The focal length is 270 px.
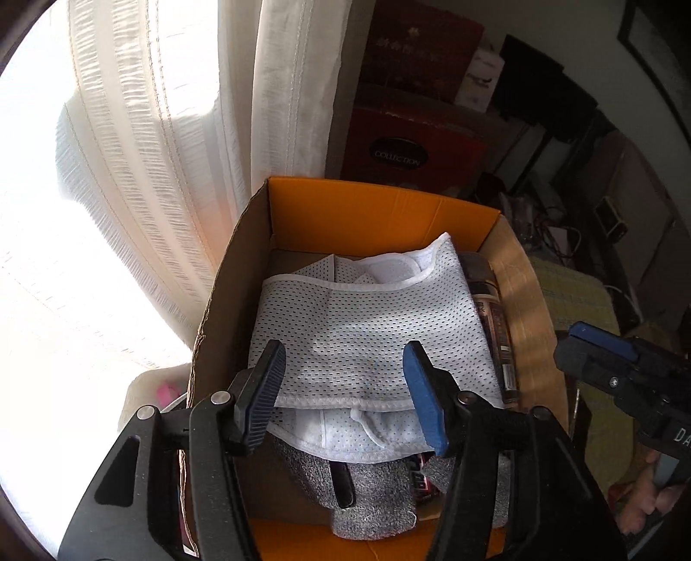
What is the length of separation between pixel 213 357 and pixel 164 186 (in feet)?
0.384

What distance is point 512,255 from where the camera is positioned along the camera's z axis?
21.9cm

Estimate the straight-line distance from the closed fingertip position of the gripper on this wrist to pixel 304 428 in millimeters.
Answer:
77

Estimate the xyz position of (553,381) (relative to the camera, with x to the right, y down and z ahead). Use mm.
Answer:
(166, 82, 150)

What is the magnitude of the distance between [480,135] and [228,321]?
603mm

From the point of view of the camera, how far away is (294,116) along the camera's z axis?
162 millimetres

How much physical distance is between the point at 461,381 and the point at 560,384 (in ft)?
0.292

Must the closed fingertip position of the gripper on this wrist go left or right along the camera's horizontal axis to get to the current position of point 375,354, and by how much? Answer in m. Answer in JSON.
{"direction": "right", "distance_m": 0.024}

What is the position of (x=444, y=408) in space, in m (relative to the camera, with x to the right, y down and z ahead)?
(0.031, 0.040, 0.071)

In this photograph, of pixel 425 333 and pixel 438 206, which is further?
pixel 438 206

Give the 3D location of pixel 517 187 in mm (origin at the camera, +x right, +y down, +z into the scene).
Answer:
(678, -349, 831)

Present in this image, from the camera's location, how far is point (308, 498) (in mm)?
150

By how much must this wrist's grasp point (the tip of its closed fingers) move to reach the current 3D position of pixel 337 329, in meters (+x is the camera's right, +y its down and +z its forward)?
(-0.005, 0.006, 0.074)

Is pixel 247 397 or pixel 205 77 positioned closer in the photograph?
pixel 247 397

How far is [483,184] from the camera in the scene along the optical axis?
32.18 inches

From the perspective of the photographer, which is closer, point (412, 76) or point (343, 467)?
point (343, 467)

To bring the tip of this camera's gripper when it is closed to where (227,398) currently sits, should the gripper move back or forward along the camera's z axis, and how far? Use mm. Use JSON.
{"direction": "back", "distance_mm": 56}

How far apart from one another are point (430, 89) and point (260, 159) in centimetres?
42.2

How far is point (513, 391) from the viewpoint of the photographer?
0.524ft

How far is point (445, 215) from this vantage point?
0.775 feet

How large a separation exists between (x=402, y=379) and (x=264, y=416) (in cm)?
12.6

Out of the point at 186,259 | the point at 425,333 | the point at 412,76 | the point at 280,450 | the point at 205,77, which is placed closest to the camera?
the point at 205,77

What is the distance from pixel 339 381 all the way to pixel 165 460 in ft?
0.437

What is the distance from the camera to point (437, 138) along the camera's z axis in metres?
0.420

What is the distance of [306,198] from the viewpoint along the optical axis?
226 millimetres

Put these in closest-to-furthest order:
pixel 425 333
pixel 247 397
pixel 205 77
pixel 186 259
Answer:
1. pixel 247 397
2. pixel 205 77
3. pixel 425 333
4. pixel 186 259

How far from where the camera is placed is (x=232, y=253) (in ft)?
0.571
